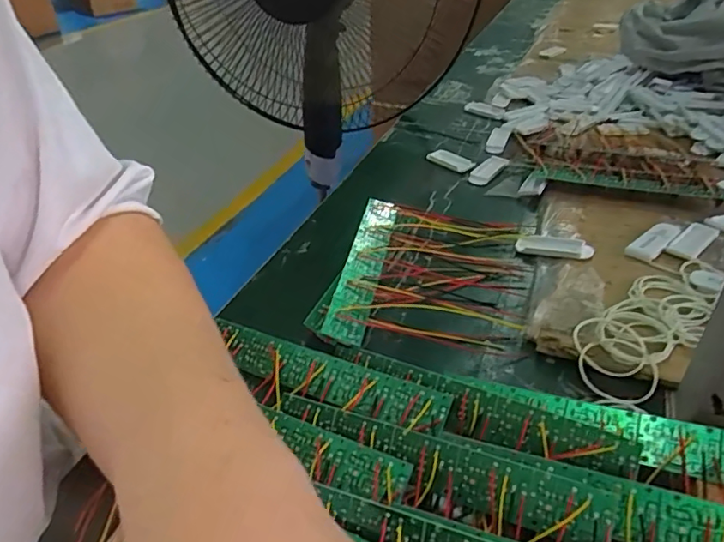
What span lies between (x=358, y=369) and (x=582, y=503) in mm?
138

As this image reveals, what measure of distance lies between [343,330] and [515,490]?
5.52 inches

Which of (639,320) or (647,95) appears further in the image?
(647,95)

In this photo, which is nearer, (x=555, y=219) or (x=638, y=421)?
(x=638, y=421)

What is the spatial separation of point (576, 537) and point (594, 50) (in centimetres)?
93.6

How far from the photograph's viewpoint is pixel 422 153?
621mm

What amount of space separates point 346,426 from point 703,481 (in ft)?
0.56

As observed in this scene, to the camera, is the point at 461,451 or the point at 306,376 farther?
the point at 306,376

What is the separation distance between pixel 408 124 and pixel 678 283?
39.8 cm

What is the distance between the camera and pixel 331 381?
0.33m

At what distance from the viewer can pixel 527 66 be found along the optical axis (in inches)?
34.96

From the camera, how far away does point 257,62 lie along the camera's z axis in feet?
2.44

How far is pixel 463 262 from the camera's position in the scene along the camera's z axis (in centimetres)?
44.4

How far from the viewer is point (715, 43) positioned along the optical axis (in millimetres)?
594

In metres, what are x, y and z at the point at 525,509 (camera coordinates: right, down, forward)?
(0.073, 0.107, 0.248)

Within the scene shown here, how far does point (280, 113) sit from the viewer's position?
771 millimetres

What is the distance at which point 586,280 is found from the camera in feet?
1.30

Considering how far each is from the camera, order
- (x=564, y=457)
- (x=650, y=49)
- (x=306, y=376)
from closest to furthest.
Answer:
1. (x=564, y=457)
2. (x=306, y=376)
3. (x=650, y=49)

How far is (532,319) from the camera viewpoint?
371 mm

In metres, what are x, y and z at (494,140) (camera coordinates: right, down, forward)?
(0.155, -0.153, 0.646)

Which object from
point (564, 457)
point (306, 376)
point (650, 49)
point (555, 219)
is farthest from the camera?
point (650, 49)

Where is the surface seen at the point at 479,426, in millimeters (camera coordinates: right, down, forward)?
(63, 83, 294)

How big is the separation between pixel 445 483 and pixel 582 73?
67.3 centimetres
